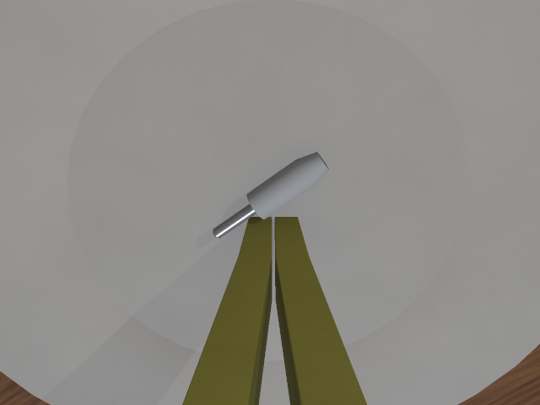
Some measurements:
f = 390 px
Query: At what distance from the camera does the plug at pixel (x=278, y=191) appear? Give it in metres. Round it. Just the number.
Result: 0.13
Query: At what distance from the camera does the plate at pixel (x=218, y=120) appear? Give it in metres. Round it. Just the number.
Result: 0.13
Query: At what distance from the camera does pixel (x=438, y=214) appear? Give it in metres. Round it. Just the number.
Result: 0.14
Query: At what distance from the camera does pixel (x=170, y=110) appear? Give it in metres. Round it. Just the number.
Result: 0.12
Query: At what distance from the camera does pixel (x=442, y=261) appear? Give it in metres. Round it. Just the number.
Result: 0.15
Query: At what distance from the camera does pixel (x=471, y=206) appear? Give it in metres. Round it. Just the number.
Result: 0.14
Query: Measure the straight-line distance from pixel (x=105, y=392) to the plate at pixel (x=218, y=120). Give it in metres. Round it. Just the number.
Result: 0.13
Query: For pixel (x=314, y=222) and pixel (x=391, y=67), which is farther from the camera?
Result: pixel (x=314, y=222)
